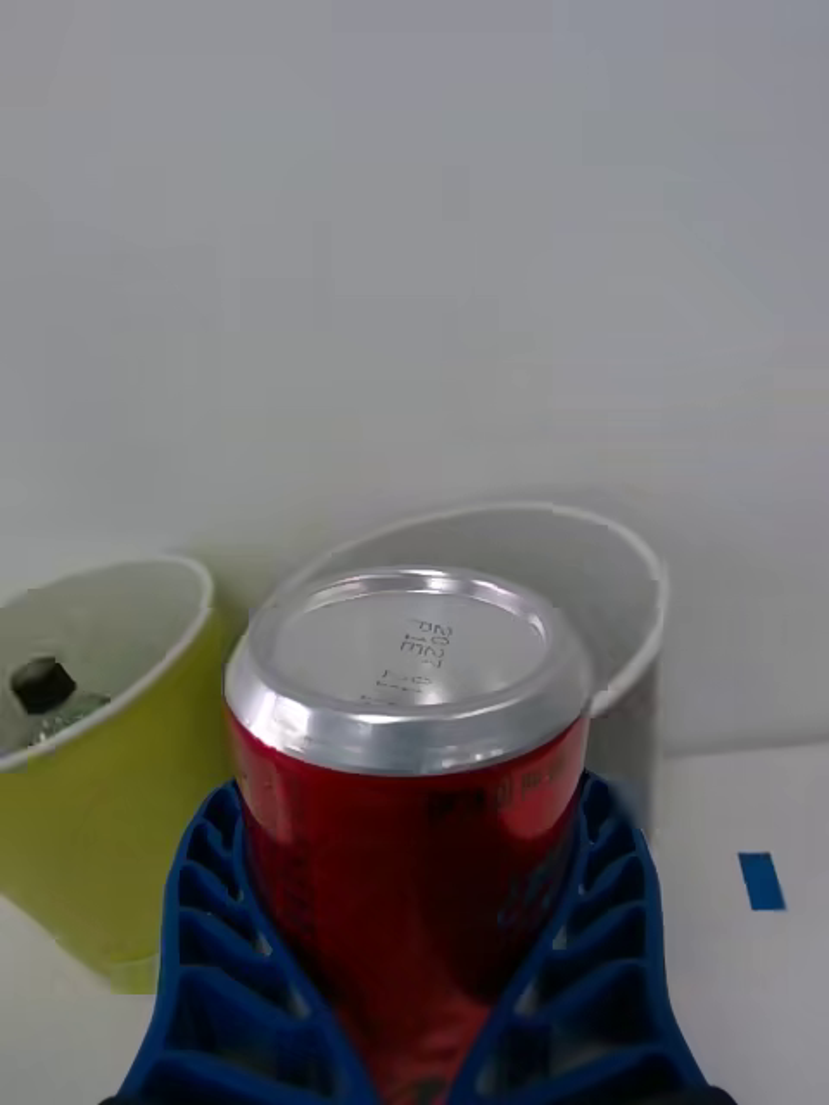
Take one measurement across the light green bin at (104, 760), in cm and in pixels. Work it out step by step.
True size ~ 28.5 cm
Opposite edges: (116, 565), (116, 991)
Apparent size = 991 - 565 = 426 px
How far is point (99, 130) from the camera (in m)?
0.350
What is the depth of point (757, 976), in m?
0.368
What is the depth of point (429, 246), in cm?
35.3
